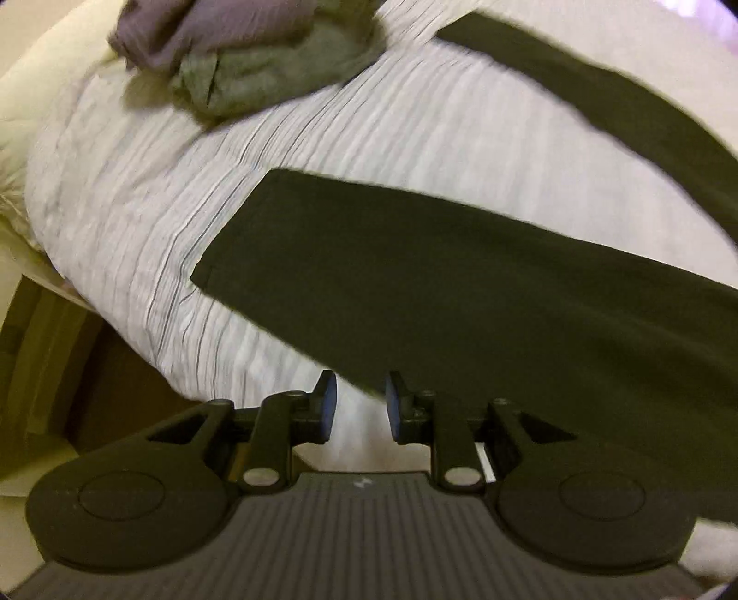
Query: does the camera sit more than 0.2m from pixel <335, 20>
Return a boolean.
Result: True
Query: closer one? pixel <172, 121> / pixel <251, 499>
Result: Pixel <251, 499>
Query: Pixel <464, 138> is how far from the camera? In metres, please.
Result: Approximately 0.246m
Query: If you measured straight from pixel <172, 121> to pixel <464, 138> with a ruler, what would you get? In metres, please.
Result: Approximately 0.302m
